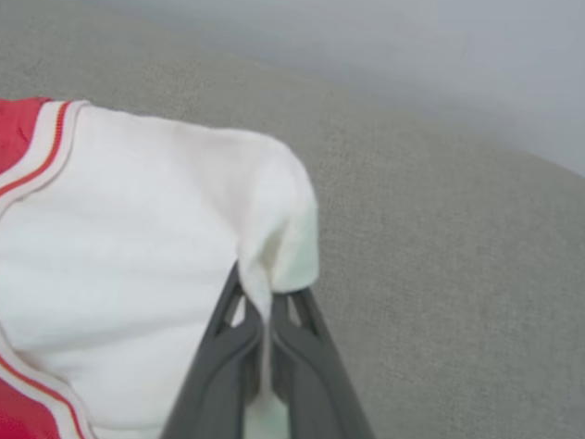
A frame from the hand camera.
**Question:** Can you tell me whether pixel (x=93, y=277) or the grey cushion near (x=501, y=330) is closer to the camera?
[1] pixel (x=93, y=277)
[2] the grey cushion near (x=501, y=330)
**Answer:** 1

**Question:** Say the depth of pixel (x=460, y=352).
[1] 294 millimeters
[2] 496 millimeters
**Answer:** 1

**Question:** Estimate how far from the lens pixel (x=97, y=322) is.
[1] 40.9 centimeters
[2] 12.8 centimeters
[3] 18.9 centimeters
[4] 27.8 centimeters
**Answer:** 2

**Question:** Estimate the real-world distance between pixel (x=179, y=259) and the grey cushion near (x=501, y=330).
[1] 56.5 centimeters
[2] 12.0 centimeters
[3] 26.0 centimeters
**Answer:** 3

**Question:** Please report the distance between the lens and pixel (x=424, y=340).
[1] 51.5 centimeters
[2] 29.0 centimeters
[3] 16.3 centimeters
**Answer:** 2

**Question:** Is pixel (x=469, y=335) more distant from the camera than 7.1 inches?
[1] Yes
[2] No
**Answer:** 1

